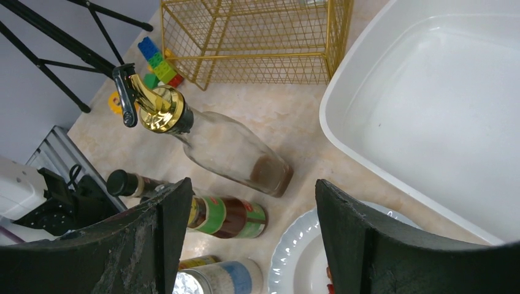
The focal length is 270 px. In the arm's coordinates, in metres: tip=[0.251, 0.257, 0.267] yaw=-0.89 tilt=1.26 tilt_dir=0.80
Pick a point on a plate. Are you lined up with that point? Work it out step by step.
Plate: at (298, 260)
Going straight down, the gripper lands at: (320, 225)
Error right in the picture ≈ -0.028 m
Error up in the picture ≈ -0.046 m
Picture right, in the arm's axes = (cos(yaw), sin(yaw)) = (cos(-0.89), sin(-0.89)) = (0.629, -0.777)
Picture up, in the arm's axes = (-sin(yaw), cos(yaw)) = (0.777, 0.629)
Move = error right * picture right + error up * picture up = -0.028 * (0.629, -0.777) + (-0.046) * (0.777, 0.629) = (-0.053, -0.007) m
New position = tip + move = (0.251, 0.257) + (-0.053, -0.007) = (0.198, 0.250) m
Length of the move = sqrt((-0.053)^2 + (-0.007)^2) = 0.053 m
Lined up (within 0.02 m)? 0.053 >= 0.02, so no
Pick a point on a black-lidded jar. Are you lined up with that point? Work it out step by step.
Black-lidded jar: at (127, 184)
Going straight down, the gripper lands at: (320, 225)
Error right in the picture ≈ -0.264 m
Error up in the picture ≈ 0.058 m
Picture right, in the arm's axes = (cos(yaw), sin(yaw)) = (cos(-0.89), sin(-0.89)) = (0.629, -0.777)
Picture up, in the arm's axes = (-sin(yaw), cos(yaw)) = (0.777, 0.629)
Move = error right * picture right + error up * picture up = -0.264 * (0.629, -0.777) + 0.058 * (0.777, 0.629) = (-0.121, 0.242) m
New position = tip + move = (0.251, 0.257) + (-0.121, 0.242) = (0.130, 0.499) m
Length of the move = sqrt((-0.121)^2 + 0.242^2) = 0.271 m
Lined up (within 0.02 m)? 0.271 >= 0.02, so no
